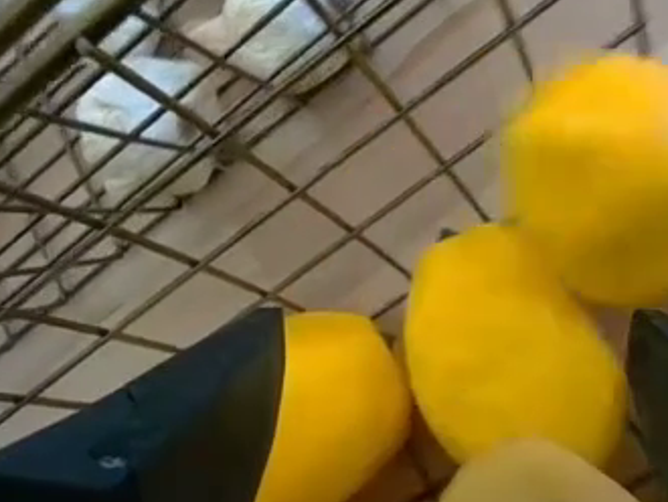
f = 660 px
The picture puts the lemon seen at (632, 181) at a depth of 0.139 metres.
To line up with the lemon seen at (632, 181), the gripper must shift right.
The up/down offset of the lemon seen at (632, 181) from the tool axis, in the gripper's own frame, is 0.017 metres up.
